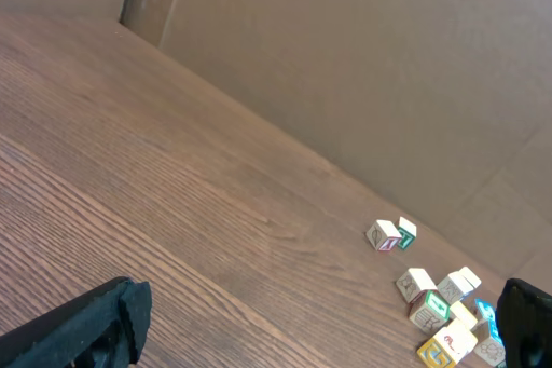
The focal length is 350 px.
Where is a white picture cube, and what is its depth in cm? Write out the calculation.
Position in the image: (415, 282)
Endpoints: (401, 292), (428, 275)
Span in the image = √((428 − 401)² + (292 − 275)²) = 32 px
True span ≈ 3.9 cm
Depth = focal length × true span ÷ span in the image = 350 × 3.9 ÷ 32 = 42.7 cm
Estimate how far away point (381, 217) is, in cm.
55.8
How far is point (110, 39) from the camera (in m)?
0.580
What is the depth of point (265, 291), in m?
0.320
